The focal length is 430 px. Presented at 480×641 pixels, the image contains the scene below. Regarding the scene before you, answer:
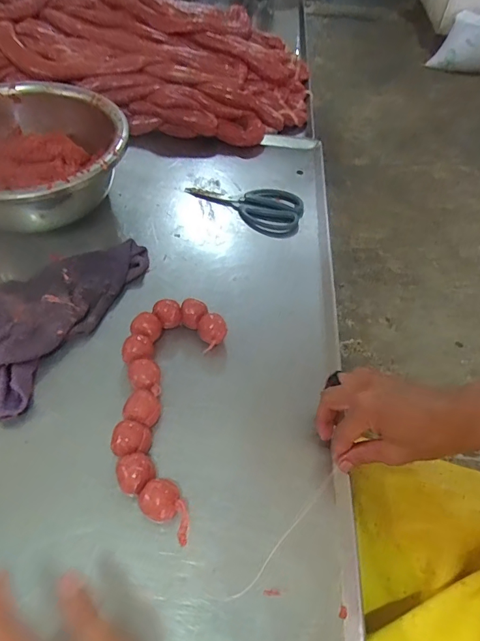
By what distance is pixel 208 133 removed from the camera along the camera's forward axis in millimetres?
779

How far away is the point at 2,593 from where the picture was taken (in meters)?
0.286

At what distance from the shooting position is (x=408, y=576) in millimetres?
411

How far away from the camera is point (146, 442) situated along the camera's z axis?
42.6 cm

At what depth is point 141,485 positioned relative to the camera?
0.393m

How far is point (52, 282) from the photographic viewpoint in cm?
54.0

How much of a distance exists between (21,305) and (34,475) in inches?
7.36

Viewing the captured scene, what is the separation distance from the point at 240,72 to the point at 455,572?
848mm

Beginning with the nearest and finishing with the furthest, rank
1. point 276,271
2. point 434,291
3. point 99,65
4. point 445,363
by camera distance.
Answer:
point 276,271
point 99,65
point 445,363
point 434,291

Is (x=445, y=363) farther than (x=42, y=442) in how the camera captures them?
Yes

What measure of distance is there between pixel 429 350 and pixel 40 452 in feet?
4.765

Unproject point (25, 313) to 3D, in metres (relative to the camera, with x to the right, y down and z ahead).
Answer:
(-0.245, -0.008, 0.489)

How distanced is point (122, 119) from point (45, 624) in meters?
0.586

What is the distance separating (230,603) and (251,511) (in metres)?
0.077

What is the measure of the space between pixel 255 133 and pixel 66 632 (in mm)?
771

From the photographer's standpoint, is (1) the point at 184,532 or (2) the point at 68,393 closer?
(1) the point at 184,532

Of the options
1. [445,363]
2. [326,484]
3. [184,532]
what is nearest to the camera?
[184,532]

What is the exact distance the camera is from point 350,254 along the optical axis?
189.0 cm

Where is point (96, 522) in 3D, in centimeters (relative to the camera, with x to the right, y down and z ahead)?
(-13.4, 18.9, 40.1)

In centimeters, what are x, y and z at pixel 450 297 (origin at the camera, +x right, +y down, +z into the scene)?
(85.7, -9.1, 174.1)

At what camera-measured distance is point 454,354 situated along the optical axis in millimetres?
1563

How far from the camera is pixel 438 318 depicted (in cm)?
166.4
